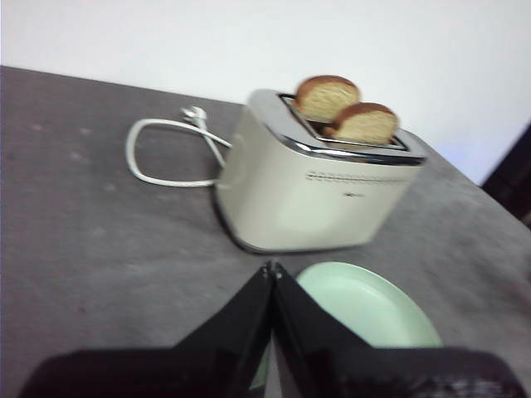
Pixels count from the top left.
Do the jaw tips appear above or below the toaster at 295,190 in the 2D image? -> Below.
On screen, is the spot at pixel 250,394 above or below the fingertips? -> Below.
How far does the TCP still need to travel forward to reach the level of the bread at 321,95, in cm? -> Roughly 38.8 cm.
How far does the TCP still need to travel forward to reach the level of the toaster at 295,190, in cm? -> Roughly 29.5 cm.
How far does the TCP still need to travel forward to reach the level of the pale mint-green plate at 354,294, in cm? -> Roughly 31.3 cm.
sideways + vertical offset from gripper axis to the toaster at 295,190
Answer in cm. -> Right by 2.8 cm, down by 7.0 cm.
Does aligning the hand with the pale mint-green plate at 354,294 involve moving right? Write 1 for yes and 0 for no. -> 1
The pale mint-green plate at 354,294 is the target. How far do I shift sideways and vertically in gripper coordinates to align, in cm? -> Right by 11.1 cm, down by 22.5 cm.
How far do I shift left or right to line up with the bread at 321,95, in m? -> Right by 0.064 m.
